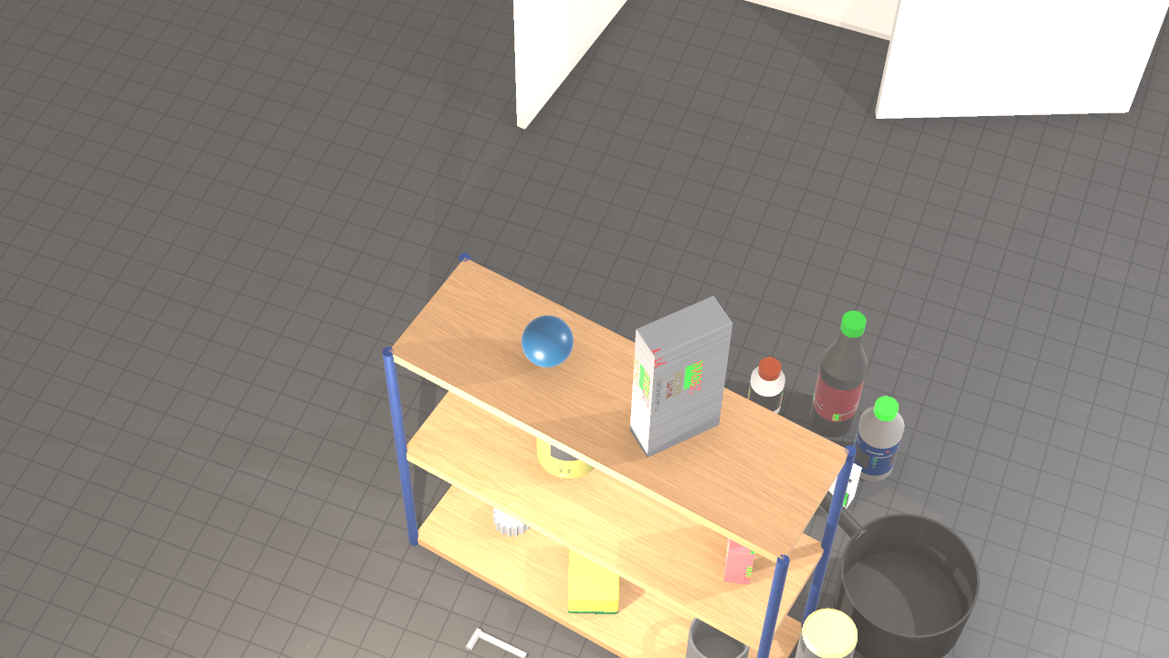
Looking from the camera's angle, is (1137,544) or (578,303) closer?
(1137,544)

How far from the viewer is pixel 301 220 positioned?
2664 millimetres

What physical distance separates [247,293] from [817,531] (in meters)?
0.87

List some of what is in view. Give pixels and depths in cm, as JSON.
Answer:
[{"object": "pot", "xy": [904, 584], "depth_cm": 233.1}]

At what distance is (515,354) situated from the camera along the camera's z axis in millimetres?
2007

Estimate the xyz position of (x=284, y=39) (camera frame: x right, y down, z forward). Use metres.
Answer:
(-0.472, -0.455, 2.872)

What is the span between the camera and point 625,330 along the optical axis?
8.394 ft

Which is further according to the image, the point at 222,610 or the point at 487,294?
the point at 222,610

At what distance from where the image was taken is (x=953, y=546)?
2286mm

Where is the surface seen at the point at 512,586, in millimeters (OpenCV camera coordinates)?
(-91, 326, 2313)

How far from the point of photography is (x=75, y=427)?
245.8 centimetres

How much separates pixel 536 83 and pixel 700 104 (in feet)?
0.86

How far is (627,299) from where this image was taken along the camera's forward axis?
259.0 cm

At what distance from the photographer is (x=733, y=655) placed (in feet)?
7.40

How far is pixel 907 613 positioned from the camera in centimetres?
230.8

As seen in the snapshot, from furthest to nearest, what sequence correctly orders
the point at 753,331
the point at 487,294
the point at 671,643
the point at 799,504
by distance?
the point at 753,331
the point at 671,643
the point at 487,294
the point at 799,504

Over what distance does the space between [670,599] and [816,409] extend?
1.514 feet

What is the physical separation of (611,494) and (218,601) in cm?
54.2
